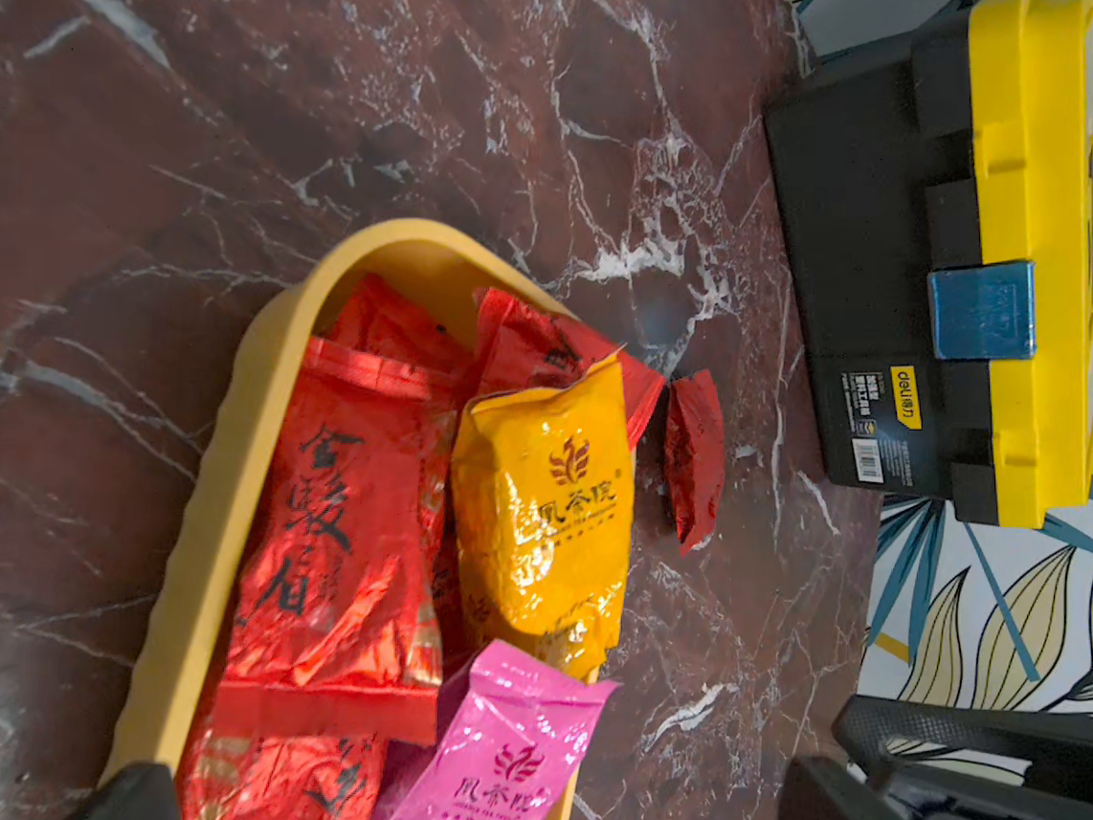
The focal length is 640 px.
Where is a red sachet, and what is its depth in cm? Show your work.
Location: (699, 433)
Edges: (695, 374), (695, 548)
Size in the image = 548 − 374 = 174 px
Actual size ≈ 10.8 cm
Distance from the camera = focal length × actual size ÷ size in the image = 640 × 10.8 ÷ 174 = 39.7 cm
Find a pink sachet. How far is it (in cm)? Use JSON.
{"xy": [469, 796], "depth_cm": 18.7}
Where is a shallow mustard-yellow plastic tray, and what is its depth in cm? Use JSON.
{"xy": [436, 266], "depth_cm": 20.8}
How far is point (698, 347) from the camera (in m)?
0.44
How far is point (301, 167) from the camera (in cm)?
23.5
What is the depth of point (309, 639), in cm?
15.4
